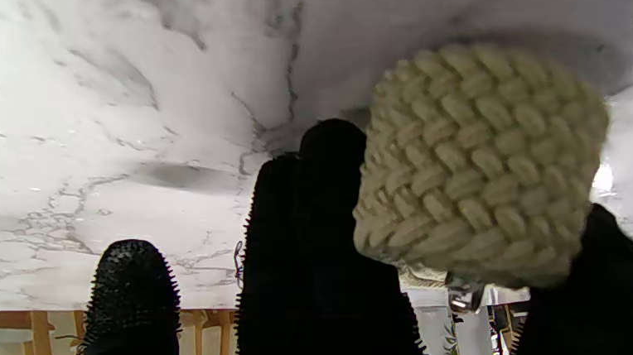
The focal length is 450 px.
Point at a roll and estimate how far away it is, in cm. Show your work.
Location: (479, 163)
Edges: (457, 277), (503, 47)
Span in pixels = sqrt((503 - 457)**2 + (277 - 47)**2) = 235 px
Actual span ~ 3.9 cm
Distance from the camera = focal length * actual span / span in pixels = 450 * 3.9 / 235 = 7.5 cm
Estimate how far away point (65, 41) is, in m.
0.07
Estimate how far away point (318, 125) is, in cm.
9.9
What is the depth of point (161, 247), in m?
0.21
